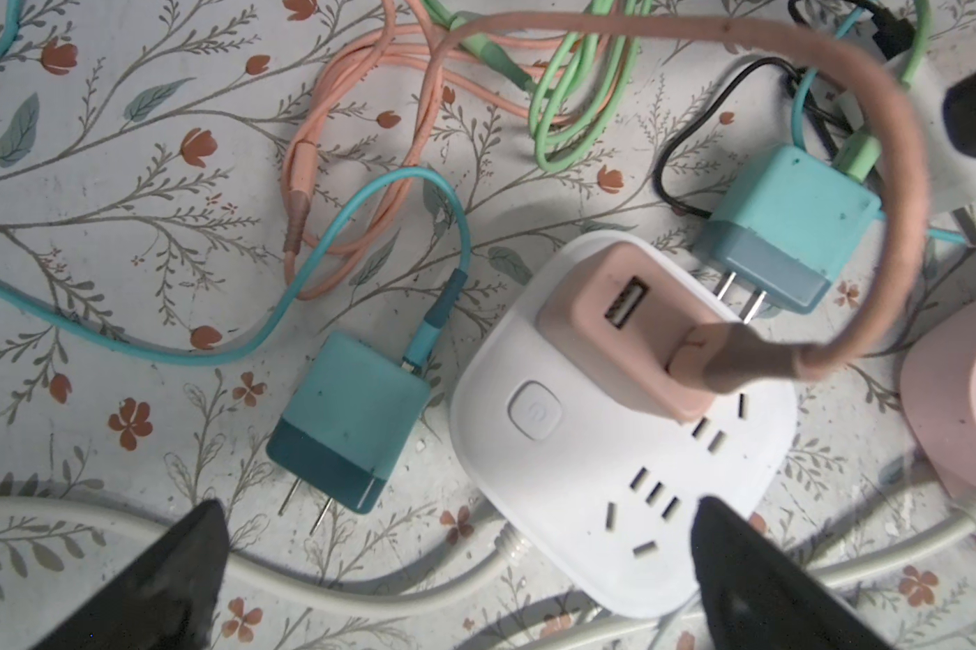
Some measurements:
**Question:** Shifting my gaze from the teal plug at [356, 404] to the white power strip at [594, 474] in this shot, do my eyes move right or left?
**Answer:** right

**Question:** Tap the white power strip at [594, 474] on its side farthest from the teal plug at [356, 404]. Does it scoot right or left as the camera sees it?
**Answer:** left

